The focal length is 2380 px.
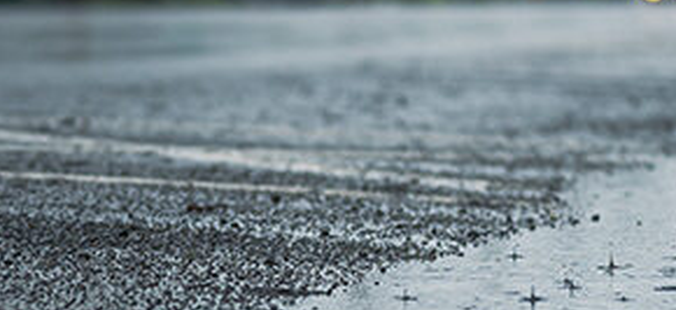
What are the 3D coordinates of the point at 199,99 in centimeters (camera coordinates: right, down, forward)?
(-81, -33, 1405)

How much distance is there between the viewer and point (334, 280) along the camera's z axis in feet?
19.7

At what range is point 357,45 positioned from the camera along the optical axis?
78.9ft

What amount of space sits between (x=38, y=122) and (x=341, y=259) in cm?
567

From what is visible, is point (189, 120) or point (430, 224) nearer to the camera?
point (430, 224)

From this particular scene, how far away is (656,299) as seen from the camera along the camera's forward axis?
5.65 metres

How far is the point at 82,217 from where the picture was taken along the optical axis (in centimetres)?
744

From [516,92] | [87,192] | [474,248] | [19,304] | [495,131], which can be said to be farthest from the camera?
[516,92]

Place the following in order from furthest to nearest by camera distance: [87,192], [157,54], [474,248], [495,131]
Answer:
[157,54] → [495,131] → [87,192] → [474,248]

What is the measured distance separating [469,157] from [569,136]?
1.48m

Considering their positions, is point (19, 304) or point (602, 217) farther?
point (602, 217)

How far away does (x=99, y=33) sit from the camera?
2706 cm

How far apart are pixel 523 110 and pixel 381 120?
1.17 metres

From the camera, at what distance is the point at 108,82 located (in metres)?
15.8

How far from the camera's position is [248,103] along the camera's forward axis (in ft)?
44.8

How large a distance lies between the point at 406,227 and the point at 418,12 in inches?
1459

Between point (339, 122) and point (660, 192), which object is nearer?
point (660, 192)

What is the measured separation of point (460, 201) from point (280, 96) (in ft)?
21.1

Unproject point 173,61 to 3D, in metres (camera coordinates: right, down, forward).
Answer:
(-1.31, -0.74, 19.20)

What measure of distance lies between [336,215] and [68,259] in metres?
1.36

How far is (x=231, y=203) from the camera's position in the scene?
7.89m

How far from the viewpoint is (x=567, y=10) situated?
48.3m

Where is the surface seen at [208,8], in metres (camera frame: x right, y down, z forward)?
(-2.63, -2.99, 48.96)
